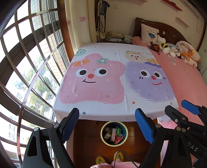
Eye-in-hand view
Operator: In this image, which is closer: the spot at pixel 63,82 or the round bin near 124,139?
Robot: spot at pixel 63,82
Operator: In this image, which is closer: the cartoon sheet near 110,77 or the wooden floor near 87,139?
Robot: cartoon sheet
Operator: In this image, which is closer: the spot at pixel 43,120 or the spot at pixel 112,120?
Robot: spot at pixel 112,120
